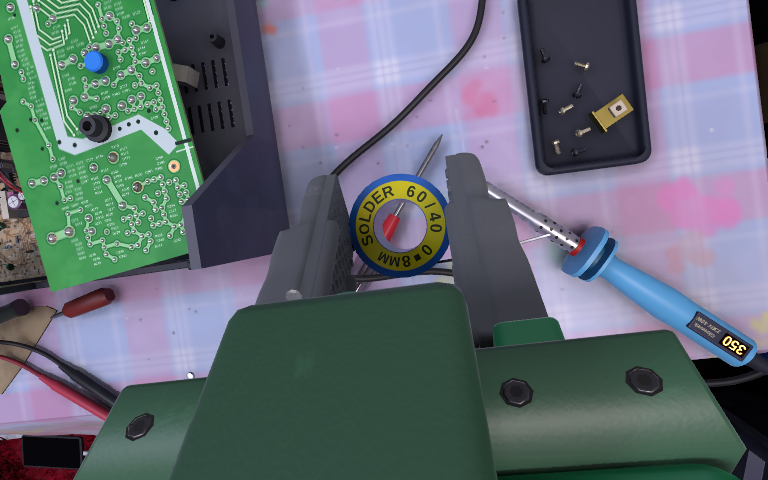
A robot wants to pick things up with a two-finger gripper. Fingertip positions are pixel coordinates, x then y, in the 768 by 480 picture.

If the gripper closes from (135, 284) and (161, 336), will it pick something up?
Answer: No

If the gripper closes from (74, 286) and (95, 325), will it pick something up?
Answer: Yes

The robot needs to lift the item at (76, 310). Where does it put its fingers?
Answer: [[76, 284], [92, 326]]

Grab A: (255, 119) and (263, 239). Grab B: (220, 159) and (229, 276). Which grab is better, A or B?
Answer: B

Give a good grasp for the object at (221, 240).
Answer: [[177, 266], [268, 192]]

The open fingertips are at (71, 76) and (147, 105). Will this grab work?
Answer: No

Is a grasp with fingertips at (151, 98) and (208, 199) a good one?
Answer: No

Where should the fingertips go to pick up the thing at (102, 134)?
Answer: [[51, 128], [146, 131]]

